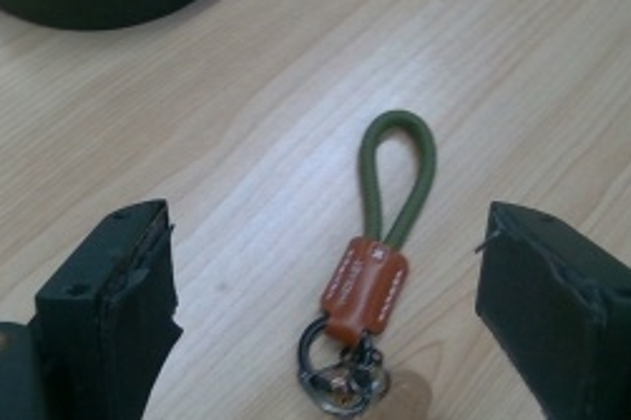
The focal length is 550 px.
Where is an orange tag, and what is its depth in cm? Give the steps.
Pixel: (358, 300)
Edge pixels: (340, 339), (386, 246)
Size in pixels = sqrt((386 - 340)^2 + (339 - 246)^2) = 104 px
Actual size ≈ 3.9 cm
Distance = focal length * actual size / size in pixels = 550 * 3.9 / 104 = 20.6 cm
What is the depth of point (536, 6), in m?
0.267
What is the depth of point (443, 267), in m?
0.221
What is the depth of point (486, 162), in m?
0.238
